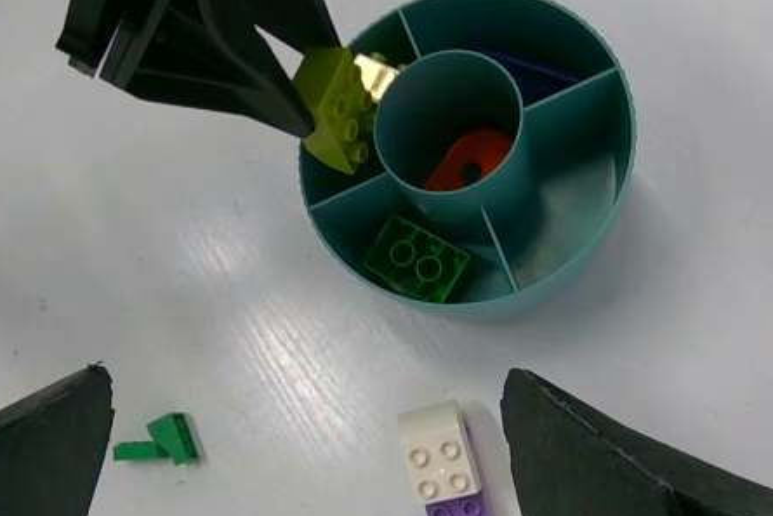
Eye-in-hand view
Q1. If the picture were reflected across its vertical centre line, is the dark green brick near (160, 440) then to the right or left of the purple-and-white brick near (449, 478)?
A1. right

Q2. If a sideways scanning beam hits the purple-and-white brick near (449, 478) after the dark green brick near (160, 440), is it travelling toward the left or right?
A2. right

